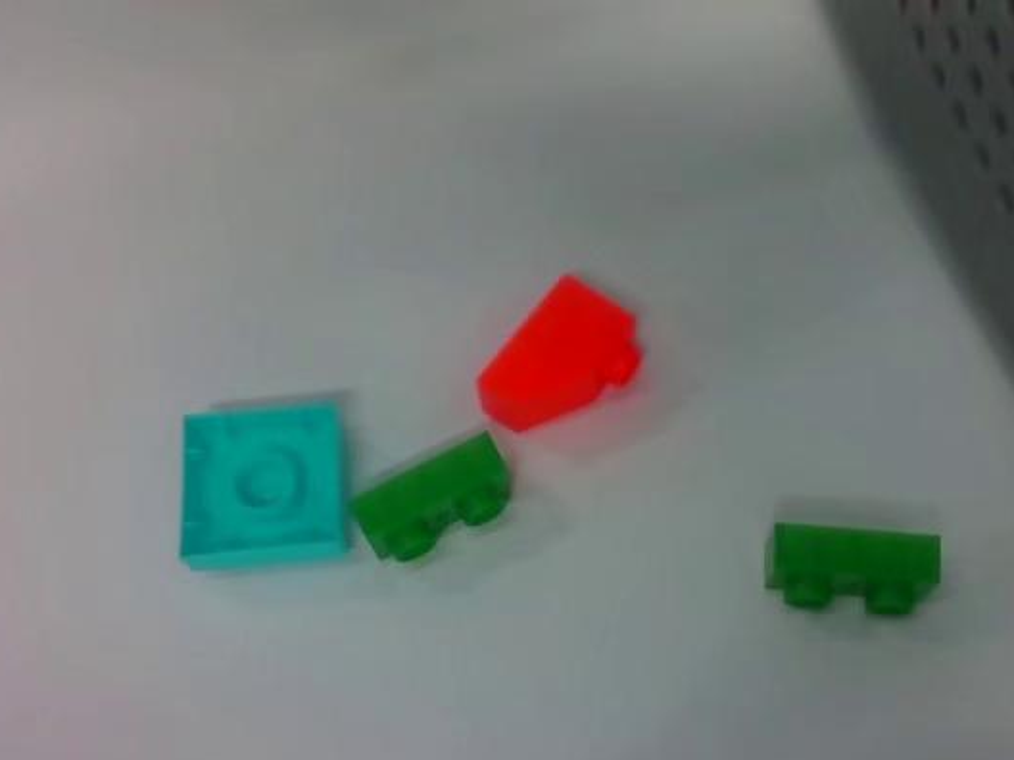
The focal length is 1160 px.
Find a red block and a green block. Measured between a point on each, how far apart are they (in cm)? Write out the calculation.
Red block: at (573, 346), depth: about 24.2 cm
Green block: at (463, 484), depth: about 23.3 cm
Offset across the image: about 3.6 cm
Depth offset = 24.2 - 23.3 = 0.9 cm
Straight-line distance = sqrt(offset across the image^2 + depth offset^2) = sqrt(3.6^2 + 0.9^2) = 3.7 cm
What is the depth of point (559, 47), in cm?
28.6
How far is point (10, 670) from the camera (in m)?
0.233
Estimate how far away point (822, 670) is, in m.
0.229
